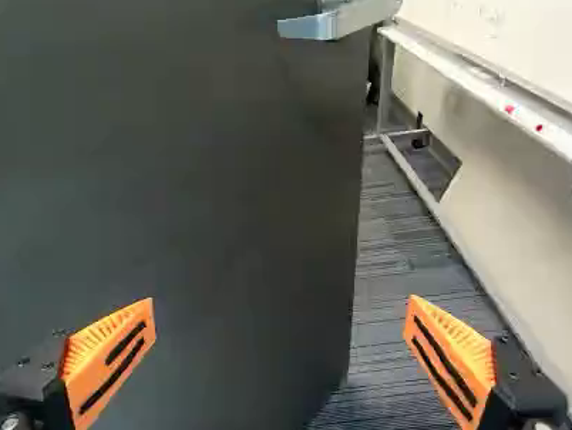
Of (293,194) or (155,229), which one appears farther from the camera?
(293,194)

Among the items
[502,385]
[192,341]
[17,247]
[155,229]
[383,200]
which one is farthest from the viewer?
[383,200]

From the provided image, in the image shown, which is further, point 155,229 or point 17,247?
point 155,229

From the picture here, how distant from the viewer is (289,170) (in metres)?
0.45

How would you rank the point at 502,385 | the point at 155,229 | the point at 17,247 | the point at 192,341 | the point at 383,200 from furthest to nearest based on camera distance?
the point at 383,200 → the point at 192,341 → the point at 155,229 → the point at 17,247 → the point at 502,385

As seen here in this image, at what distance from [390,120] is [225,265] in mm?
2140

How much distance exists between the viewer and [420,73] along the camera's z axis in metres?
1.97

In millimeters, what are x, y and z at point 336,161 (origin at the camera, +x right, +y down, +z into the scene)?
(76, -81, 528)

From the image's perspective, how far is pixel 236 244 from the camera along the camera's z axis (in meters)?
0.42

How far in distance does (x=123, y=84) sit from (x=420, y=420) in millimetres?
1069

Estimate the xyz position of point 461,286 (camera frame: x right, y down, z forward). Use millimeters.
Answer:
(639, 265, 1259)

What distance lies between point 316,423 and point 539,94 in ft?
3.31

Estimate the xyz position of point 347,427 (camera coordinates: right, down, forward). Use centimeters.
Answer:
(17.0, 59.2, 92.3)

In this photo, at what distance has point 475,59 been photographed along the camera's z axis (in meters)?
1.05

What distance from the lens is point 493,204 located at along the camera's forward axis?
1199 millimetres

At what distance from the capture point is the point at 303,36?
33.3 cm

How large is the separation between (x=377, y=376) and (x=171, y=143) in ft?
3.26

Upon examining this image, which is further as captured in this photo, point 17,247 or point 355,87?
point 355,87

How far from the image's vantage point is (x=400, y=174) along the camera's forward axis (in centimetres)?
184.7

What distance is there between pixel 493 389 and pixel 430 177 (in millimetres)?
1748

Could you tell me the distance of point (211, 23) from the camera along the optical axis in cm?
29.2

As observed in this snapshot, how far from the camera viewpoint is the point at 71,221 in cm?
25.9

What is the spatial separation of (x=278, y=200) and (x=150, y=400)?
30.1 centimetres
